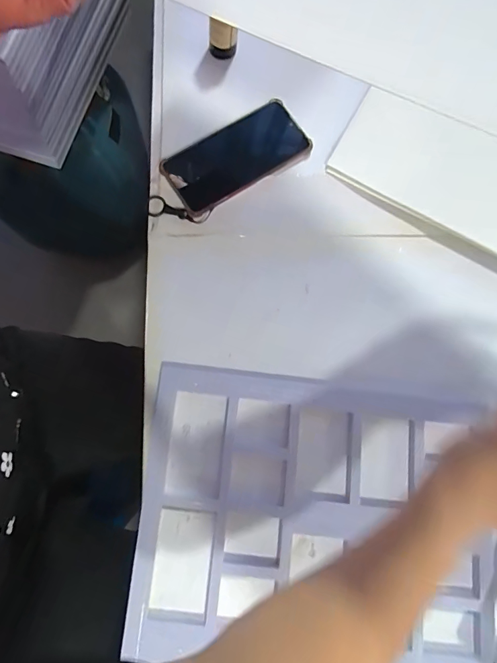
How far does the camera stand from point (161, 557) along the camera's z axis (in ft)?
1.25

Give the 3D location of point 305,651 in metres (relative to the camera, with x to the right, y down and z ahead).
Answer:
(0.033, 0.194, 0.245)

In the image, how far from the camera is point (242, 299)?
436 mm

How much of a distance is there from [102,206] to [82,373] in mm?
562

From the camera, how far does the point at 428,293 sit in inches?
18.26

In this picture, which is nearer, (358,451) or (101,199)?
(358,451)

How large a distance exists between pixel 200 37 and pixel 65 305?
2.668 feet

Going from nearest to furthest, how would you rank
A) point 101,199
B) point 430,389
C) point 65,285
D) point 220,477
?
point 220,477
point 430,389
point 101,199
point 65,285

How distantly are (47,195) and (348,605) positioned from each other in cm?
94.1

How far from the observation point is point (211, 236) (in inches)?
17.42

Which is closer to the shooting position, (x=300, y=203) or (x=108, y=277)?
(x=300, y=203)

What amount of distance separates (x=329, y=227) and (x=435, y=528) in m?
0.32

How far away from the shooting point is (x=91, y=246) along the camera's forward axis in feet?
3.27

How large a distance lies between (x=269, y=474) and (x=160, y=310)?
209mm

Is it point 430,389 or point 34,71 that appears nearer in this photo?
point 430,389

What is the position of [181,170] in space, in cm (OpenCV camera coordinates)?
(-7.8, -18.3, 42.9)

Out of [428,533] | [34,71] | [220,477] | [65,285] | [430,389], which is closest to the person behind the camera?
[428,533]

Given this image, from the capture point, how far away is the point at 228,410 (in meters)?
0.41

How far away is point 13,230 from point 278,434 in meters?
0.95

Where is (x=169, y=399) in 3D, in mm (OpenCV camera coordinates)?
(-84, 70, 401)

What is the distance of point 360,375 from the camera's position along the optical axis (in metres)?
0.43

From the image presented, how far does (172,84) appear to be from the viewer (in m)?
0.46

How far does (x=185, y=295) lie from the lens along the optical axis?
433mm
